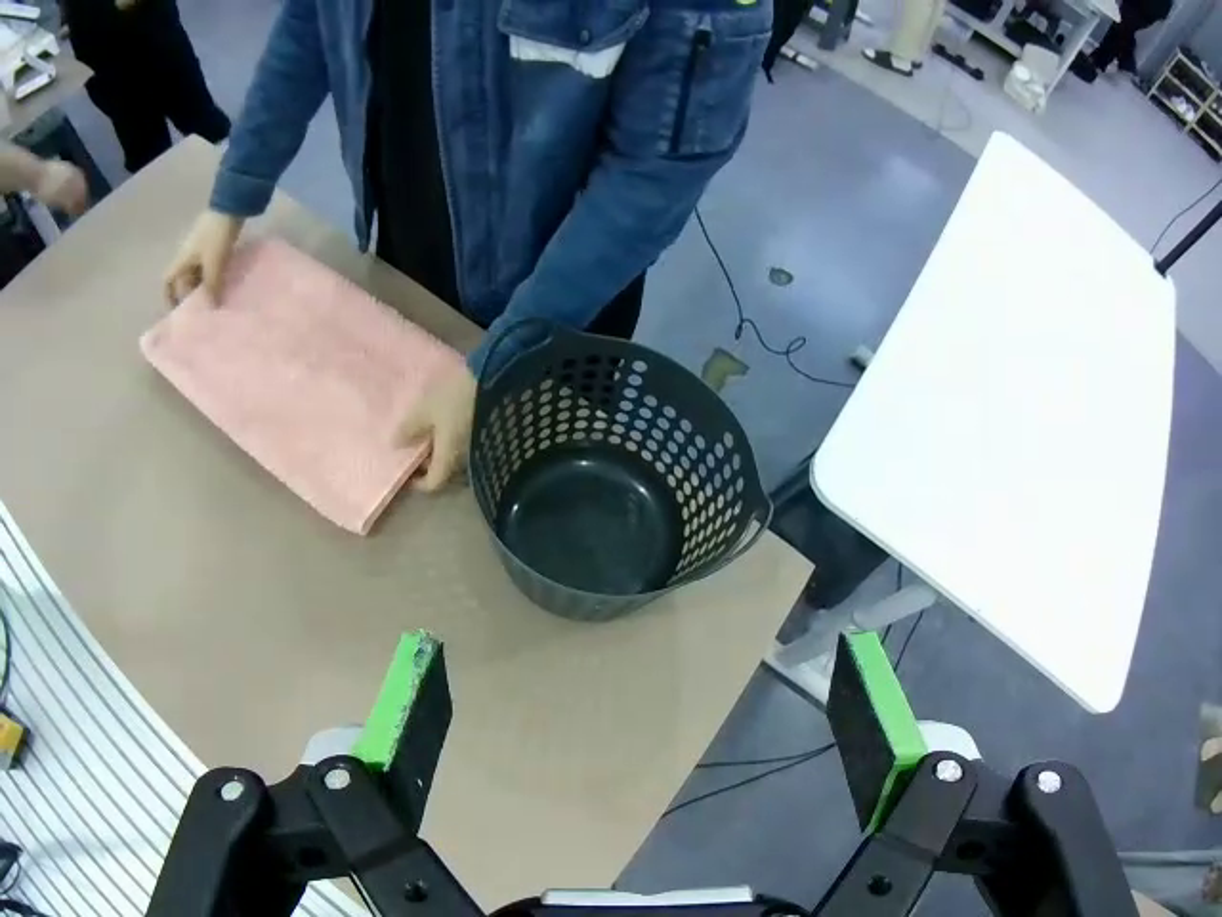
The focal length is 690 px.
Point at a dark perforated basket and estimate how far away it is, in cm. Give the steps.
Position in the image: (613, 469)
Endpoints: (542, 322), (666, 590)
Apparent size = sqrt((666 - 542)**2 + (590 - 322)**2) = 295 px
Physical size ~ 31.5 cm
Distance = focal length * physical size / apparent size = 690 * 31.5 / 295 = 73.7 cm
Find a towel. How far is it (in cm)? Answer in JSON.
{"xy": [302, 367], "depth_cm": 75.6}
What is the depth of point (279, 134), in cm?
69.8
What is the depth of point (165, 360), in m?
0.72
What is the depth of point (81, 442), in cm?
69.1
